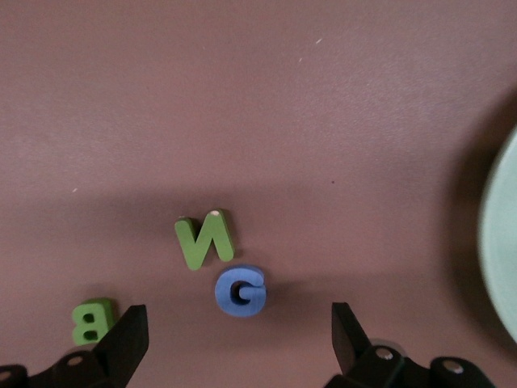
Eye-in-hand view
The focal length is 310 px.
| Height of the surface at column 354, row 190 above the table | 0.0 inches |
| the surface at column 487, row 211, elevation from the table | 1.0 inches |
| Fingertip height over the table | 1.2 inches |
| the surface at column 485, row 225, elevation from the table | 1.0 inches |
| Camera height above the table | 7.3 inches |
